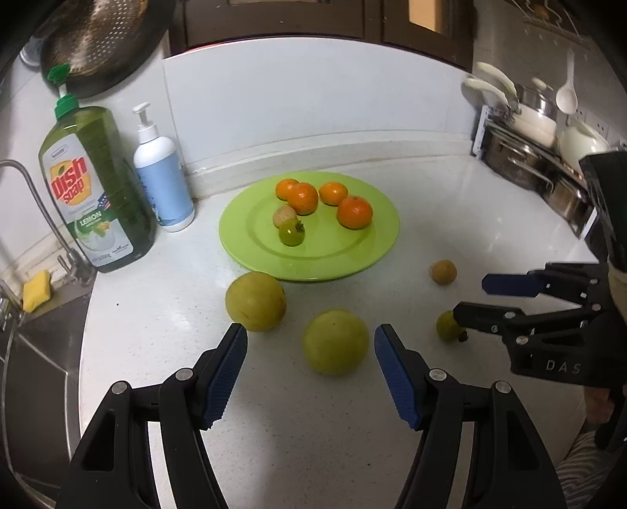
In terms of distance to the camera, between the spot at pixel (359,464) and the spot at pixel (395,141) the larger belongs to the spot at pixel (395,141).
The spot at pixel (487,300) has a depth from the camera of 8 in.
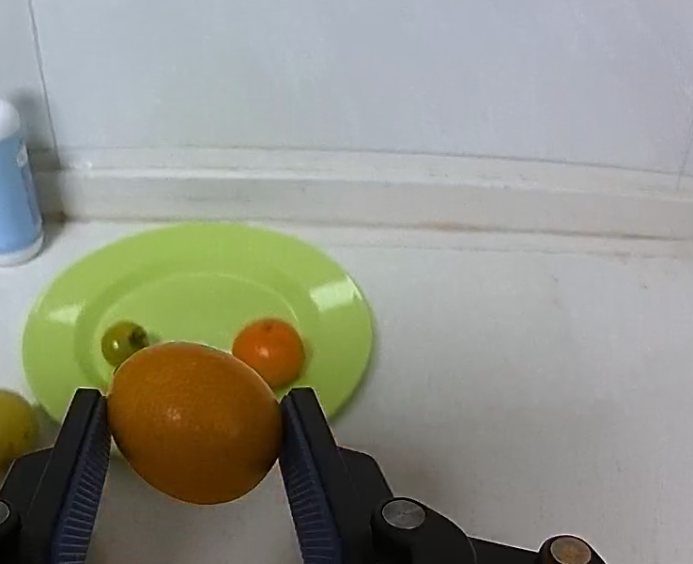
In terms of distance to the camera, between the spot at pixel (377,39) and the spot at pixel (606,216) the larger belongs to the spot at pixel (606,216).
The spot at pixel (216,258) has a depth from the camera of 17 in.
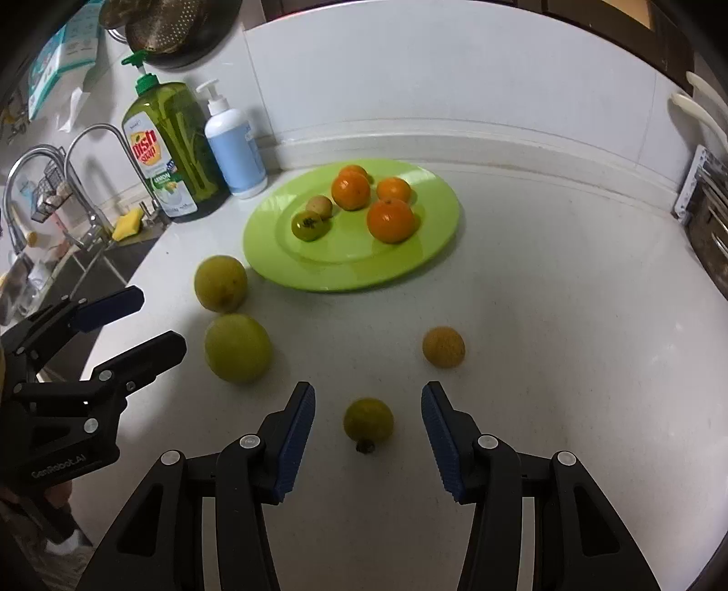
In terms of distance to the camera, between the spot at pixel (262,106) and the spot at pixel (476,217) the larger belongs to the spot at pixel (262,106).
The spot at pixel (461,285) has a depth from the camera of 9 in.
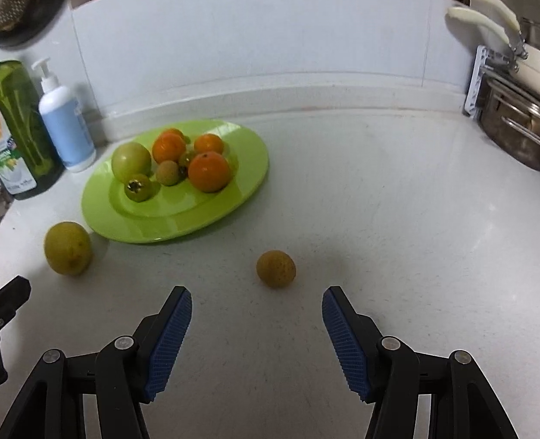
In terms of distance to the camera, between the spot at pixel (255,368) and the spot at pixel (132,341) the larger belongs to the spot at pixel (255,368).
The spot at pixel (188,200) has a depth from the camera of 10 in.
